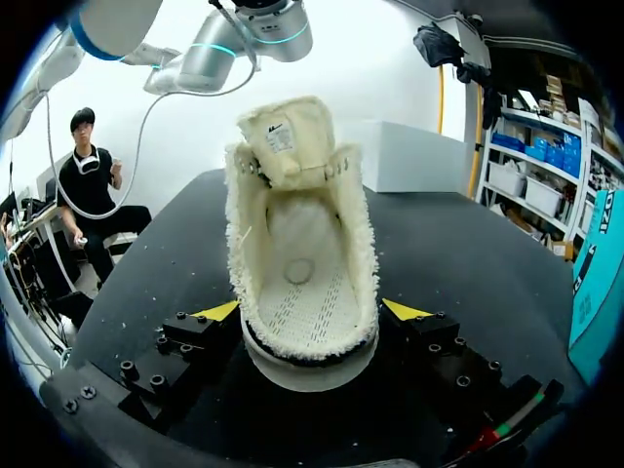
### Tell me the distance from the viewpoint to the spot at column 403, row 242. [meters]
0.220 m.

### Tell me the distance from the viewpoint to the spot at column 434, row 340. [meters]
0.061 m.

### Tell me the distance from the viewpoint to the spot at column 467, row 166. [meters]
1.617 m.

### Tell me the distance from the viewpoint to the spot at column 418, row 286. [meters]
0.154 m.

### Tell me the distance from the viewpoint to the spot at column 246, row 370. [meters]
0.090 m.

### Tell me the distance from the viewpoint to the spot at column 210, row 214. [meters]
0.277 m.

